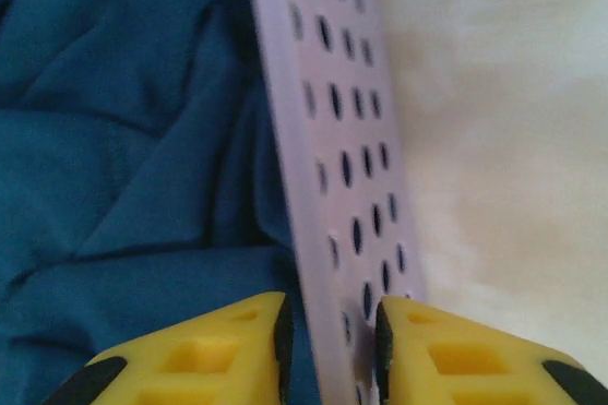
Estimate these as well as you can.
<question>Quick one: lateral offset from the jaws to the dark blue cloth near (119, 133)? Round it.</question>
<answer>Relative to the jaws, the side-to-side position of the dark blue cloth near (119, 133) is 8 cm left.</answer>
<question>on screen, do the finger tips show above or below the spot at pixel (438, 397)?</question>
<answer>The finger tips appear above the spot at pixel (438, 397) in the photo.</answer>
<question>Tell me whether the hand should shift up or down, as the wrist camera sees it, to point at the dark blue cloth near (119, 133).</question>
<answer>To line up on the dark blue cloth near (119, 133), the camera view shows the gripper should go up.</answer>
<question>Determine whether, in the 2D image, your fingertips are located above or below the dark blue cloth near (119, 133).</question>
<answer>The fingertips appear below the dark blue cloth near (119, 133) in the 2D image.</answer>
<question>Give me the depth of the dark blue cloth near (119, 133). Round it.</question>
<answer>The depth of the dark blue cloth near (119, 133) is 16 cm.</answer>
